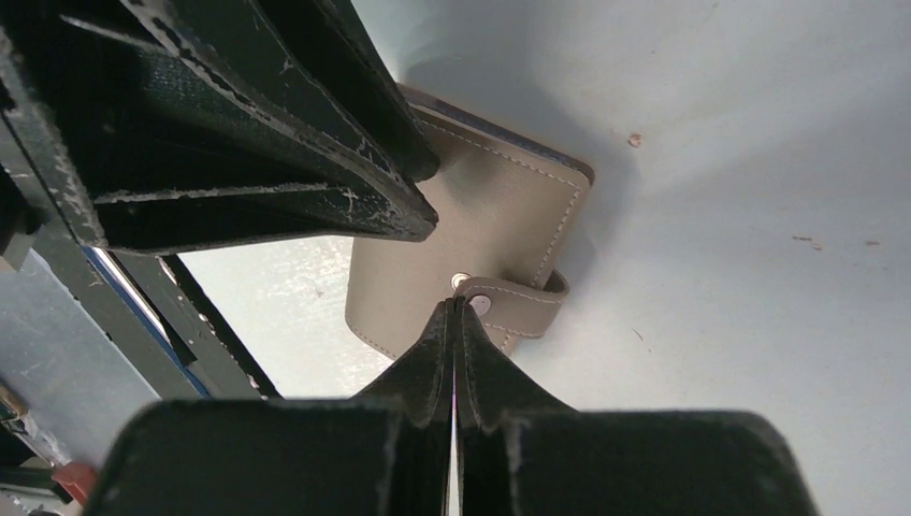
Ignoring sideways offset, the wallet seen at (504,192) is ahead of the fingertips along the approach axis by 24 mm.
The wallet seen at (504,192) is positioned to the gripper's right.
